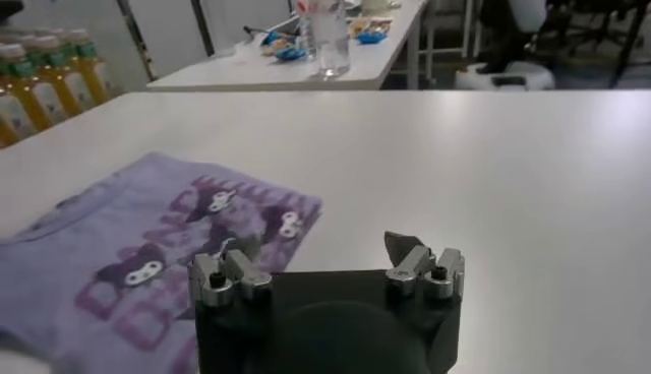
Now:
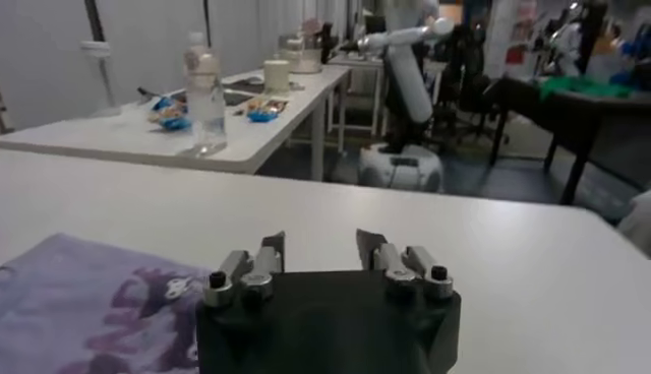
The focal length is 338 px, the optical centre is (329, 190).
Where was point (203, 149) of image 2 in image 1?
[329, 73]
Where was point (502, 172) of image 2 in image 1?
[632, 82]
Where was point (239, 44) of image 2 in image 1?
out of view
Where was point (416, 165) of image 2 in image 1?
[523, 83]
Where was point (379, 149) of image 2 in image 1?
[478, 70]
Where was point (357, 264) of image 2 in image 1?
[542, 160]
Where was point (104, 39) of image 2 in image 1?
out of view
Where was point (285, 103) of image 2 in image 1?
[388, 22]
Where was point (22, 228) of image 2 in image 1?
[210, 148]
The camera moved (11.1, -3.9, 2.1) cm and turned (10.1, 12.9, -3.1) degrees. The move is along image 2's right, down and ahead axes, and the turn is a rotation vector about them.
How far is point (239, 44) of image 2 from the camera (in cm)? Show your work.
Match in image 1: out of view, so can't triangulate
Depth ≈ 343.1 cm
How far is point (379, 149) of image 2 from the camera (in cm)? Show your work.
Match in image 1: (478, 70)
Lens distortion: small
With the camera's turn undone = (478, 70) rotated by (-10.1, -12.9, 3.1) degrees = (394, 145)
Disparity in x = 394 - 379 = 15 px
Pixels from centre = 394 - 329 = 65 px
Depth = (focal length · move right - pixels from centre · move ahead) / disparity = (338 · 11.1 - 65 · 2.1) / 15 = (3751.8 - 136.5) / 15 = 3615.3 / 15 = 241.0 cm
